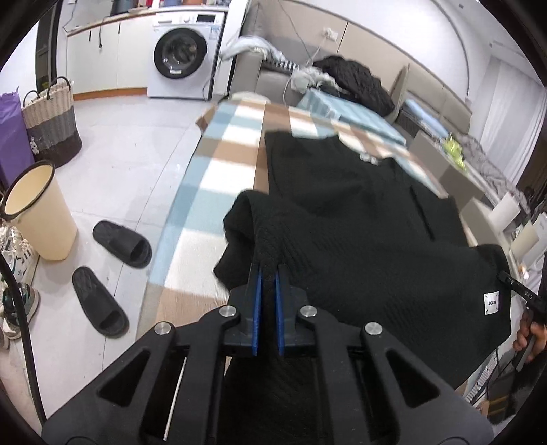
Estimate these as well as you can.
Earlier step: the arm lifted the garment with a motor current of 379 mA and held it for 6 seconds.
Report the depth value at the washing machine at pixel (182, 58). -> about 141.6 centimetres
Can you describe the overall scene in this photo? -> A dark long-sleeved garment is spread over a table with a checked cloth, and part of it hangs down towards the camera. A hand holds one sleeve at the right edge. The room has a light tiled floor, with a washing machine at the back and slippers and baskets on the left.
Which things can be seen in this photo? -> A dark garment, a table with a checked cloth, a gripper, a hand, a washing machine, slippers, baskets and a sofa are in view.
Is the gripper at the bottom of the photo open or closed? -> Closed on the fabric
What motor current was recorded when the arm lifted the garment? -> 379 mA
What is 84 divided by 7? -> 12
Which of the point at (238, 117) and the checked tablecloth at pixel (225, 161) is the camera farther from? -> the point at (238, 117)
